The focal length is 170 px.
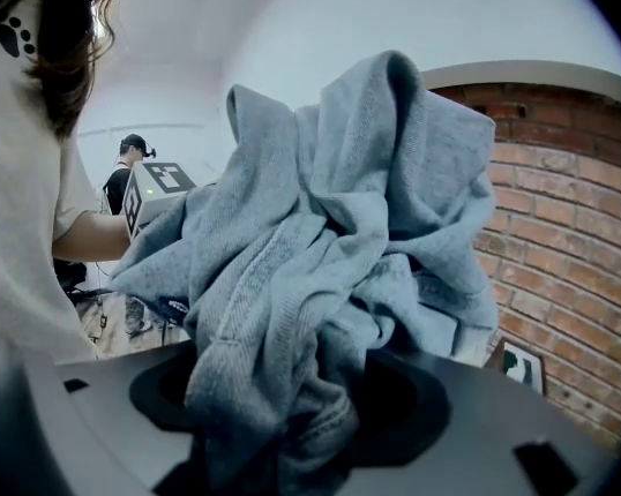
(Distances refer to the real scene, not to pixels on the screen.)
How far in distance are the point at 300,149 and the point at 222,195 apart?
5.6 cm

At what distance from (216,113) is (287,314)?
107.31 inches

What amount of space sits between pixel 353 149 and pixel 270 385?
13.3 cm

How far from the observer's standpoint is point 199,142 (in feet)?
5.715

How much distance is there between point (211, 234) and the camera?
0.084m

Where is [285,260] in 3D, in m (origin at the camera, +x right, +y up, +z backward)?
(-0.013, -0.006, -0.088)

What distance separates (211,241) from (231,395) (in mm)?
76

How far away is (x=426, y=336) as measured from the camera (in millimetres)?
89

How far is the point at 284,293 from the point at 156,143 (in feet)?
8.146

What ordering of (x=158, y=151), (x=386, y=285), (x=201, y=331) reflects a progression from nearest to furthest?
(x=201, y=331)
(x=386, y=285)
(x=158, y=151)

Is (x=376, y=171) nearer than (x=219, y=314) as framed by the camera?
No

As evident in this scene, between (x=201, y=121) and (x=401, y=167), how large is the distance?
104.06 inches

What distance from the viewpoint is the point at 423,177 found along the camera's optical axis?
9.9 centimetres

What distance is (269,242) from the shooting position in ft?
0.283

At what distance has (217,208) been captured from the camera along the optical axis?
0.278 ft

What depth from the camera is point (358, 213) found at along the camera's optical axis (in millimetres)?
95

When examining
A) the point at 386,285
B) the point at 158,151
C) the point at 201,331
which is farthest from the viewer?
the point at 158,151

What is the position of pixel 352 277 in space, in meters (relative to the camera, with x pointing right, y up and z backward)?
(0.023, -0.016, -0.093)

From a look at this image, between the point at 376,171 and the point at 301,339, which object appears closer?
the point at 301,339

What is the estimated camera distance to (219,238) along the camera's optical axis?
0.085 metres

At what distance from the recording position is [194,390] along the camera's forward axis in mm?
53

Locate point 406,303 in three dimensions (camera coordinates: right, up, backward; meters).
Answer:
(0.054, -0.031, -0.090)
